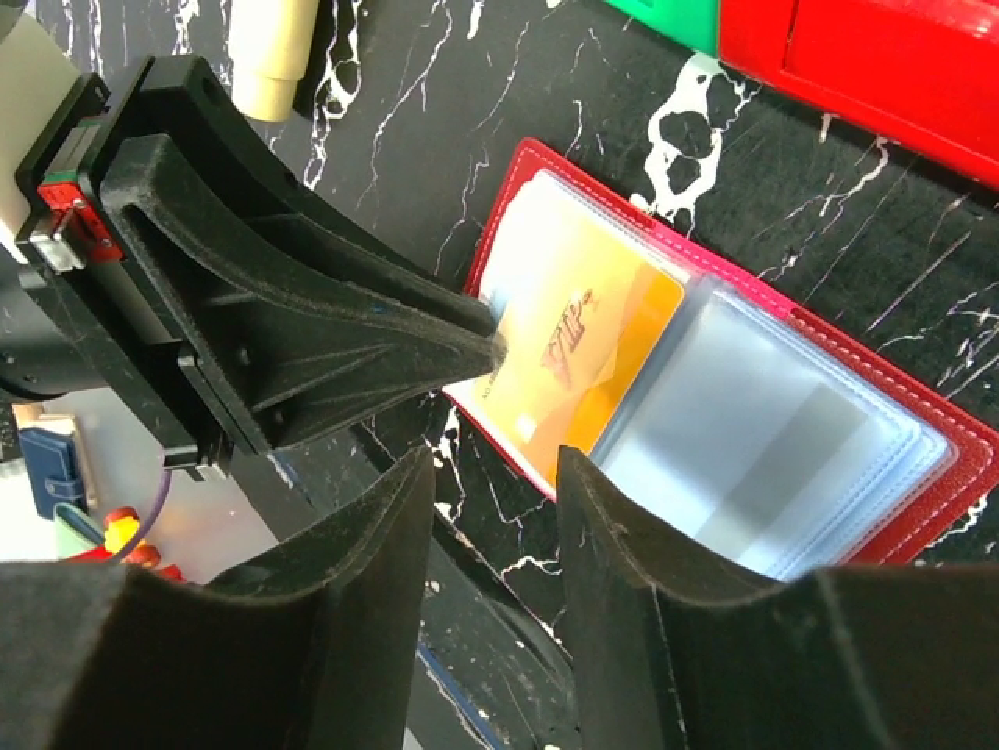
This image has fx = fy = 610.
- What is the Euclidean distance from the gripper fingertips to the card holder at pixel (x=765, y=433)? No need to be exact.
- 7cm.
